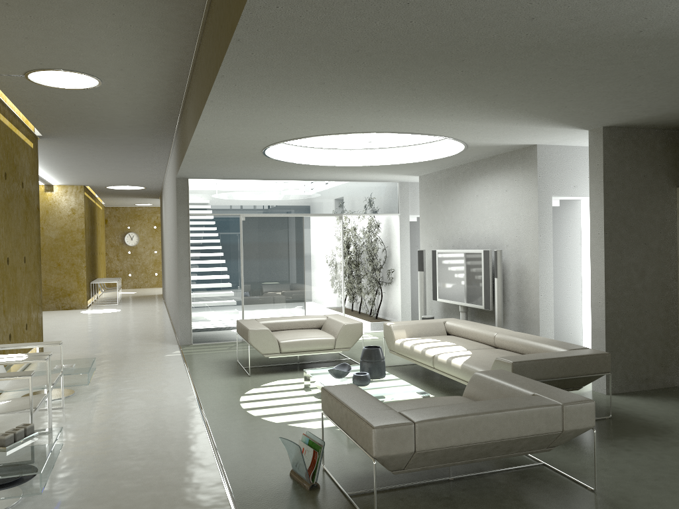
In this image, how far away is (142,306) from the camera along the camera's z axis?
16.1 m

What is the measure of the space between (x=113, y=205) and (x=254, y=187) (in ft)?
49.7

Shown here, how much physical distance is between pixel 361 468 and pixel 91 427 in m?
2.57

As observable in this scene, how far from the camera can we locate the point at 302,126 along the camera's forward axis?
5.59 meters

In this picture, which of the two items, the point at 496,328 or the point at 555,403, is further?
the point at 496,328

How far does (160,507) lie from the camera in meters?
3.54

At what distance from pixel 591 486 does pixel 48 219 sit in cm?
1502

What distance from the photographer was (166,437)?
4.85m

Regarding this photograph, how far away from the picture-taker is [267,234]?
32.4 ft

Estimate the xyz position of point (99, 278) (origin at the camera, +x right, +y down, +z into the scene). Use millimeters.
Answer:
(-8193, 805, 20098)

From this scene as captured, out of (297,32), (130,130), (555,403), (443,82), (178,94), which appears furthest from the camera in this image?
(130,130)

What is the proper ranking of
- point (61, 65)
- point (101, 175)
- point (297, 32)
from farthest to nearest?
point (101, 175) → point (61, 65) → point (297, 32)

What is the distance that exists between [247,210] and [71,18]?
5.53 m

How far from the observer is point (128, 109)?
24.0 feet

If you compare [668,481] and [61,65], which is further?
[61,65]

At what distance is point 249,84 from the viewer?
412 centimetres

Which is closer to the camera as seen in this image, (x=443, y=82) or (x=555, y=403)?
(x=555, y=403)

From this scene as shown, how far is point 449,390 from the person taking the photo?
622cm

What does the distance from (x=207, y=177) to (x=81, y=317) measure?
20.8 ft

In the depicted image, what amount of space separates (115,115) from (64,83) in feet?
4.45

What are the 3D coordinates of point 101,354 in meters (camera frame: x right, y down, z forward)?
(-3.55, 1.50, 8.76)

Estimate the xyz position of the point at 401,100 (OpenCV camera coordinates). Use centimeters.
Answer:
(49, -122, 467)

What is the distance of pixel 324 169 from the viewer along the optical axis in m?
8.84
